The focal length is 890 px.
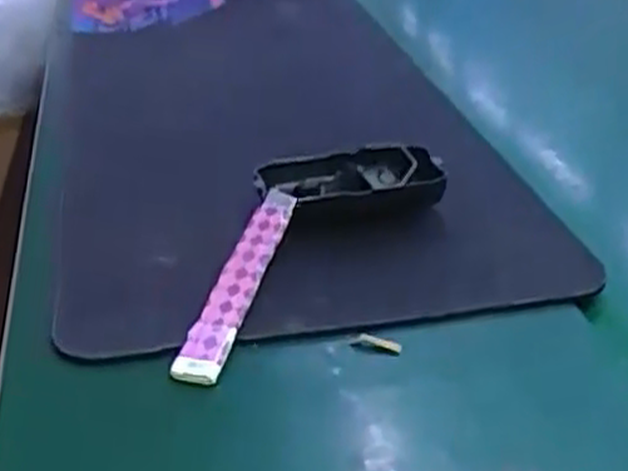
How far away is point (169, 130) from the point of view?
1.011 metres

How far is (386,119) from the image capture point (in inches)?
41.83

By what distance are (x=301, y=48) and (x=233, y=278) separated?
487 mm

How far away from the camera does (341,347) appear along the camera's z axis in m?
0.437

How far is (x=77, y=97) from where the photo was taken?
1082mm

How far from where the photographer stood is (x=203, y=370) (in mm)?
408

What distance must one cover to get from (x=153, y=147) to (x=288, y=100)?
17.3 centimetres

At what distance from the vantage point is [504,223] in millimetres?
515

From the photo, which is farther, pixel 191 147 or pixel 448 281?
pixel 191 147

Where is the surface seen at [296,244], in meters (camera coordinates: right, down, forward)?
(-0.010, 0.005, 0.500)

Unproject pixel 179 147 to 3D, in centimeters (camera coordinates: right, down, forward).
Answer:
(-16.2, -10.7, 107.5)

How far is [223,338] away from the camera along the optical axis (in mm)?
420

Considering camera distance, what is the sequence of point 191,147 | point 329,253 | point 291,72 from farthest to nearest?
point 191,147 > point 291,72 > point 329,253

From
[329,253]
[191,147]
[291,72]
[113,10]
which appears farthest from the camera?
[191,147]

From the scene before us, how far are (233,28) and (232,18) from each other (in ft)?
0.118

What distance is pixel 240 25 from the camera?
77.6 centimetres

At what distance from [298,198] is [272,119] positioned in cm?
54.8

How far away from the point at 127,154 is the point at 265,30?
351 millimetres

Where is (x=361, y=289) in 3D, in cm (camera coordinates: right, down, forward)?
(2.7, 3.1, 50.7)

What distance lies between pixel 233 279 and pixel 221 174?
672 millimetres

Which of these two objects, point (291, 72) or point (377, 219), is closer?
point (377, 219)

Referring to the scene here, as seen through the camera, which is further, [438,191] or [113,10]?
[113,10]

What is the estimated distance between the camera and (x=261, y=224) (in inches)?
18.72
